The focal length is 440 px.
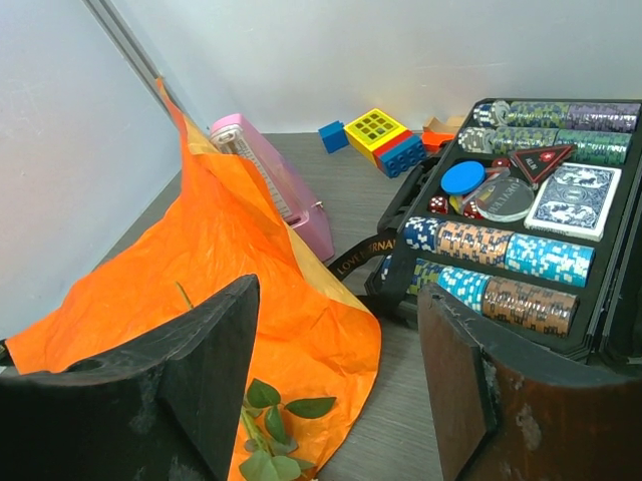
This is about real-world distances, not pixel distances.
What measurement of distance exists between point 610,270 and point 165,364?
380 millimetres

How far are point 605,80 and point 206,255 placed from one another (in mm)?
572

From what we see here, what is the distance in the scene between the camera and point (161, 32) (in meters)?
0.797

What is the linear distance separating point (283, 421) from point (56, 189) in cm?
60.6

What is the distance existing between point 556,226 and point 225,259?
415 millimetres

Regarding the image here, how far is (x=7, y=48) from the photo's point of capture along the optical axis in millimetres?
693

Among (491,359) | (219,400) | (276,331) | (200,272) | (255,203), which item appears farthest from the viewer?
(200,272)

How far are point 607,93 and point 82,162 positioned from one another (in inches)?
32.87

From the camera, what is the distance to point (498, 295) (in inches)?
14.20

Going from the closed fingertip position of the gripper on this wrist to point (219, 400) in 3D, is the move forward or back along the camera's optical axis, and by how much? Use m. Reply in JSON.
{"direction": "back", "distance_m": 0.043}

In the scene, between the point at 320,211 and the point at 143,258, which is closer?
the point at 320,211

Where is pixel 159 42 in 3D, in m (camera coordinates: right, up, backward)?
(-0.298, 0.368, -0.819)

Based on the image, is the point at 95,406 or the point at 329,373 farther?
the point at 329,373

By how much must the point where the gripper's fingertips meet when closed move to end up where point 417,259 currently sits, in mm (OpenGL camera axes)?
(90, -1, -273)

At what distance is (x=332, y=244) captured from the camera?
57.6cm

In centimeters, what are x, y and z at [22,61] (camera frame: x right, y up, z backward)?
(-47.4, 28.5, -71.1)

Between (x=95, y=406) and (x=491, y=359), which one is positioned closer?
(x=95, y=406)

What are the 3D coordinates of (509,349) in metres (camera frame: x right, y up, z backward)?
(0.038, -0.022, -0.085)

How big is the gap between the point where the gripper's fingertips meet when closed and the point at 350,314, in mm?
262

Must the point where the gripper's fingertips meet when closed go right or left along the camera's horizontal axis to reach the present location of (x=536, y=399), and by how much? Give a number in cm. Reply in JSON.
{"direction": "right", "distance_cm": 2.4}

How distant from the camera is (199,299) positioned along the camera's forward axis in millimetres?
604

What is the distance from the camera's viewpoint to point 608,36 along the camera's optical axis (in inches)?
18.29

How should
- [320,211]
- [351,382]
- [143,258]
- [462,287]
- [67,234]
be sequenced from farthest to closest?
1. [67,234]
2. [143,258]
3. [320,211]
4. [351,382]
5. [462,287]

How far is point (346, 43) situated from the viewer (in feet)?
2.072

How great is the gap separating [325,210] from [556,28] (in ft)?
1.194

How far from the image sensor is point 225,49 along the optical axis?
0.756 meters

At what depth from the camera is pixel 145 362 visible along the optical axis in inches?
3.16
